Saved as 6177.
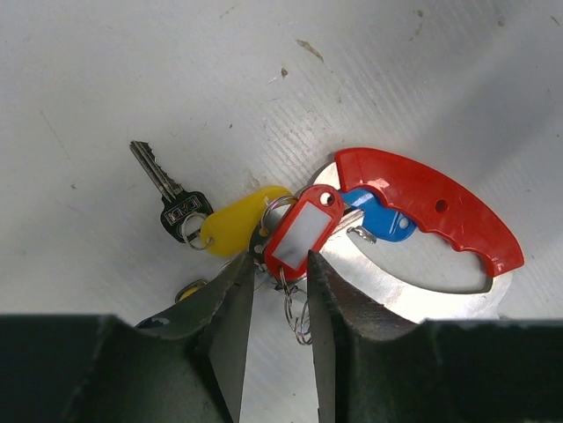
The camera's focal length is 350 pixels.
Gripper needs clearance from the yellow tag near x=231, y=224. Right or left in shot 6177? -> right
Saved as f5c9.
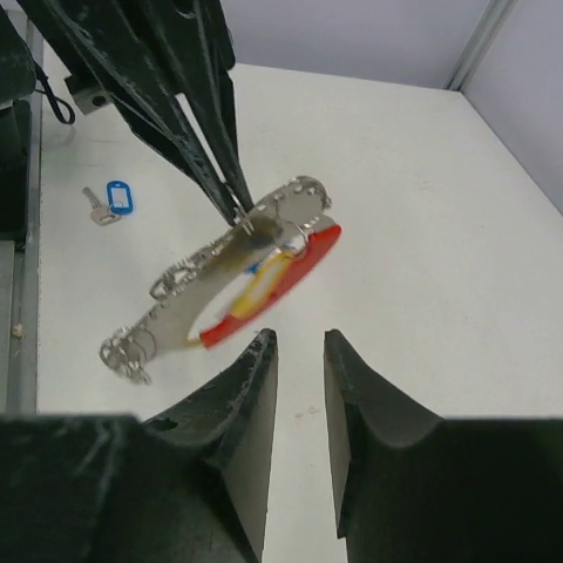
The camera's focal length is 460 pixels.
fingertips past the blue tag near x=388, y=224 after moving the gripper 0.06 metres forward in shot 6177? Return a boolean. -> True
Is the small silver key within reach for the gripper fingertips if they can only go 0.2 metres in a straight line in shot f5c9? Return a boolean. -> False
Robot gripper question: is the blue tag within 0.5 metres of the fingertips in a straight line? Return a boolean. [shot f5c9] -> True
